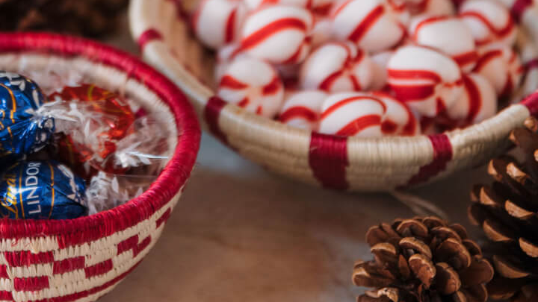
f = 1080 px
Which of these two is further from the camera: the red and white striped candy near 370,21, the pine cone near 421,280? the red and white striped candy
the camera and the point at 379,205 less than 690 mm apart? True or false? true
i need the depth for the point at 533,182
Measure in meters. about 0.299 m
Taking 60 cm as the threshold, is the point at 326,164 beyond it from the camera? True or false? false
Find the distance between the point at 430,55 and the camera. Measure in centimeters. about 33.4 cm
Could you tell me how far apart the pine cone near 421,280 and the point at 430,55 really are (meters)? about 0.075 m
